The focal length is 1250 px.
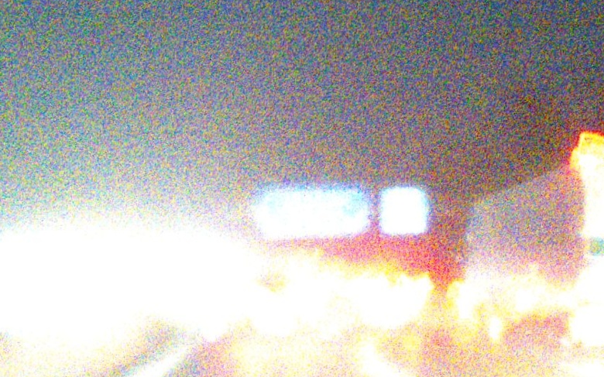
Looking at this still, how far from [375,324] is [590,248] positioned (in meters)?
15.0

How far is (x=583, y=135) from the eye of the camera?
83.3 feet

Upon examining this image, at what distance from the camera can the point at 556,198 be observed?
990 inches

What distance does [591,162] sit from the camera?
2526cm

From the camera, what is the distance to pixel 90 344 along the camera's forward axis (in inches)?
828

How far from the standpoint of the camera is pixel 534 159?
2531 cm

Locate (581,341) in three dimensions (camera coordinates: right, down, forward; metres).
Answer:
(5.65, 2.95, 25.10)

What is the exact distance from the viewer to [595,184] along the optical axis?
25.1 m

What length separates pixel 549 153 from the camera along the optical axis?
2514 centimetres

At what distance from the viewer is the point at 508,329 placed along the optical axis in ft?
117

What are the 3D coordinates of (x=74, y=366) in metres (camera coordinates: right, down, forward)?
(-3.45, 2.58, 18.91)

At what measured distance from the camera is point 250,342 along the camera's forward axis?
29.6 metres

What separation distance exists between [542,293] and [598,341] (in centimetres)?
509

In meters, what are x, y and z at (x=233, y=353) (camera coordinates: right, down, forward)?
(-1.62, 3.71, 29.33)
